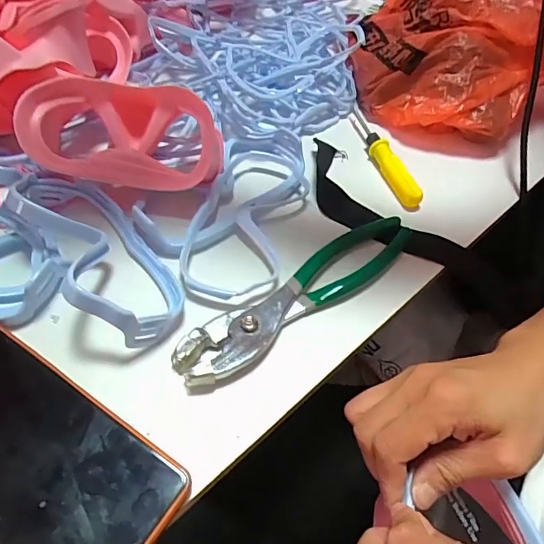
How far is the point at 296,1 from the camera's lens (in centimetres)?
56.2

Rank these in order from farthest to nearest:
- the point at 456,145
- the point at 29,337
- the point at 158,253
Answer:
the point at 456,145 → the point at 158,253 → the point at 29,337

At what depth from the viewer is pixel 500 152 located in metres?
0.43

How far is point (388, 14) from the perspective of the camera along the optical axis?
0.47 metres

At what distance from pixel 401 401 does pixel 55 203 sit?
0.29 metres

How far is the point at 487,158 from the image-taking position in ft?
1.42

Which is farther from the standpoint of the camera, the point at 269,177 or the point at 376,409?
the point at 269,177

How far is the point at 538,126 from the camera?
18.55 inches

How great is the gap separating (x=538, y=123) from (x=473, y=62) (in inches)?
4.87

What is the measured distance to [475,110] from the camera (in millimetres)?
407

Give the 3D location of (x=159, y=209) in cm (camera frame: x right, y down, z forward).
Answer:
(-9.0, -5.0, 36.5)

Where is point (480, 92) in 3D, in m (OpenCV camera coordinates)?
(0.186, -0.160, 0.404)

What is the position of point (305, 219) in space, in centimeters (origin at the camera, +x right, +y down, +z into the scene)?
(2.7, -4.2, 36.5)

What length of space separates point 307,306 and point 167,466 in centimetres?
13.1

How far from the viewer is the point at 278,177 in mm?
397

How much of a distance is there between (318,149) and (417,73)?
0.12m

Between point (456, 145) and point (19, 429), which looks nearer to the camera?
point (19, 429)

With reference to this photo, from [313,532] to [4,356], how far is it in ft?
0.94

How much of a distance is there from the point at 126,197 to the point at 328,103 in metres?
0.22

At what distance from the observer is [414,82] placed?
1.391 ft

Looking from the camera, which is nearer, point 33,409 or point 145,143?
point 33,409

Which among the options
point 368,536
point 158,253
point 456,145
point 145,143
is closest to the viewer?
point 368,536

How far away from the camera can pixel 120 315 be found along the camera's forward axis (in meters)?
0.26
